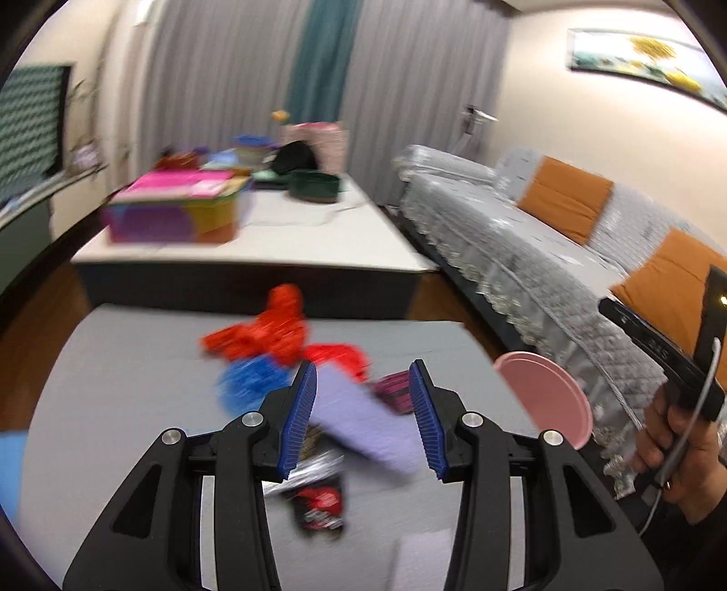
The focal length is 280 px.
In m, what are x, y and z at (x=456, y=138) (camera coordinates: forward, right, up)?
(2.049, 0.799, 1.362)

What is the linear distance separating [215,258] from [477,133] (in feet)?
8.000

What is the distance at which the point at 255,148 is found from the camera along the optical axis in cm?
71.9

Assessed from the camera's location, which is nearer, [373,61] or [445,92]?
[373,61]

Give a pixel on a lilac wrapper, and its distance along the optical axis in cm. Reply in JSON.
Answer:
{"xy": [364, 423], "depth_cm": 25.0}

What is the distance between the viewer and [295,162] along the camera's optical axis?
0.681 meters

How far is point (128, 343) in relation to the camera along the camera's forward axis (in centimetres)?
28.9

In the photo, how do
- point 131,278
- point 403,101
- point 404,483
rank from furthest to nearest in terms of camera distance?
point 403,101
point 131,278
point 404,483

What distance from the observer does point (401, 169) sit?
1701 mm

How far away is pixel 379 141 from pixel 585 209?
1574mm

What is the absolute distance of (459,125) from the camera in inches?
78.29

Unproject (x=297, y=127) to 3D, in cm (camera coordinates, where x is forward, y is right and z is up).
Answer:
(75.0, -20.8, 53.1)

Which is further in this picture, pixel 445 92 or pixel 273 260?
pixel 445 92

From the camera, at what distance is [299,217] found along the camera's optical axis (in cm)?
52.4

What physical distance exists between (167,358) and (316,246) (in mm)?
276

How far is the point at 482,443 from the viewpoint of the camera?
0.216 feet

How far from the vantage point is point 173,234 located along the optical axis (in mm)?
335

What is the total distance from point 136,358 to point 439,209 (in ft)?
4.484
